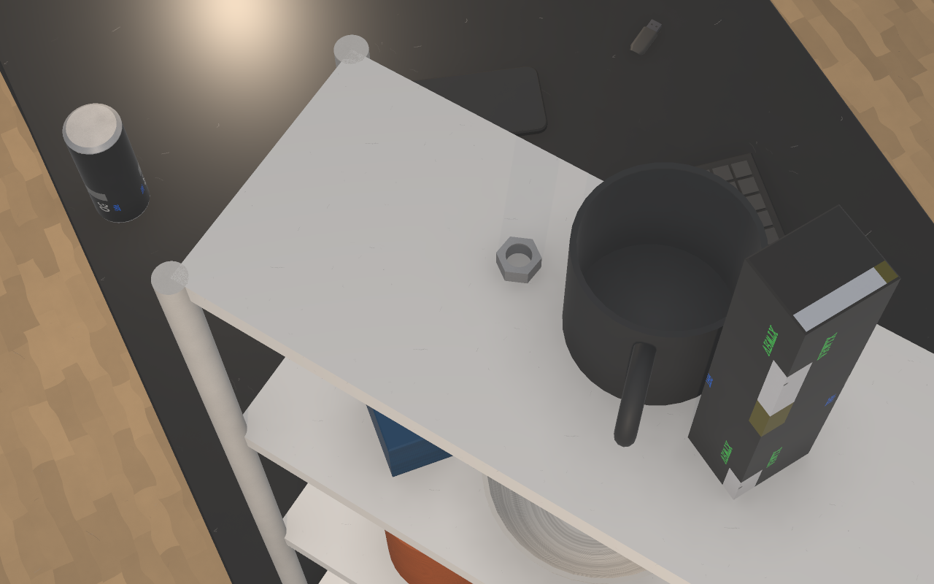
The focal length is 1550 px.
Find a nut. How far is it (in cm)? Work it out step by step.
Pixel: (514, 248)
Edges: (496, 257), (540, 262)
Span in the image = sqrt((540 - 496)^2 + (262 - 257)^2) = 44 px
True span ≈ 2.1 cm
Distance = focal length * true span / span in the image = 1550 * 2.1 / 44 = 74.0 cm
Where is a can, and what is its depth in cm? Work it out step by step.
Pixel: (106, 162)
Edges: (80, 174), (132, 152)
Span in the image = sqrt((132 - 80)^2 + (174 - 152)^2) = 56 px
True span ≈ 5.1 cm
Distance = focal length * true span / span in the image = 1550 * 5.1 / 56 = 141.2 cm
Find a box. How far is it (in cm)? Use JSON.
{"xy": [789, 347], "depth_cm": 55.8}
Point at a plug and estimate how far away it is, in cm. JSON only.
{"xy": [645, 38], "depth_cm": 156.2}
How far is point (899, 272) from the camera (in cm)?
144.9
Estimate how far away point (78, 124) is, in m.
1.375
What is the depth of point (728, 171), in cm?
148.0
